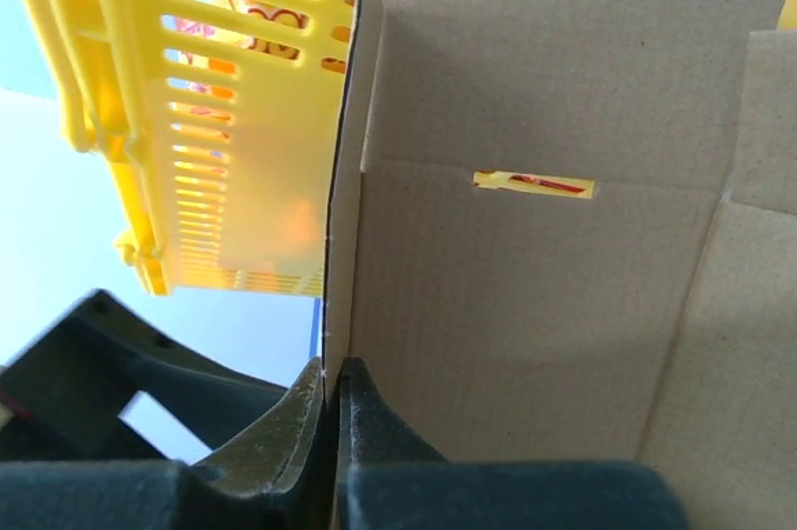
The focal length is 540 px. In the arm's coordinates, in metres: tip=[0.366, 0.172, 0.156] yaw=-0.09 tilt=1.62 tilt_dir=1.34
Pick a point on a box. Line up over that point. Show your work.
Box: at (618, 323)
Going straight down, the gripper lands at: (422, 388)
Offset right in the image ≈ 0.037 m
Offset up in the image ≈ 0.004 m
Image right, in the arm's axes = (cos(yaw), sin(yaw)) = (cos(-0.09), sin(-0.09)) = (0.996, -0.090)
Image up, in the arm's axes = (-sin(yaw), cos(yaw)) = (0.090, 0.996)
Move = offset right × image right + offset up × image up = 0.037 × (0.996, -0.090) + 0.004 × (0.090, 0.996) = (0.037, 0.001) m
New position = tip + move = (0.366, 0.172) + (0.037, 0.001) = (0.403, 0.173) m
Distance to move = √(0.037² + 0.001²) = 0.037 m
Lined up before moving (within 0.02 m)? 0.037 ≥ 0.02, so no
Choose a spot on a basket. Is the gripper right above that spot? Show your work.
Basket: at (212, 130)
Going straight down, the gripper lands at: (422, 388)
Offset right in the image ≈ 0.001 m
Offset up in the image ≈ 0.115 m
Image right, in the arm's axes = (cos(yaw), sin(yaw)) = (cos(-0.09), sin(-0.09)) = (0.996, -0.090)
Image up, in the arm's axes = (-sin(yaw), cos(yaw)) = (0.090, 0.996)
Move = offset right × image right + offset up × image up = 0.001 × (0.996, -0.090) + 0.115 × (0.090, 0.996) = (0.011, 0.114) m
New position = tip + move = (0.366, 0.172) + (0.011, 0.114) = (0.377, 0.286) m
Distance to move = √(0.011² + 0.114²) = 0.115 m
Lined up (within 0.02 m)? 0.115 ≥ 0.02, so no
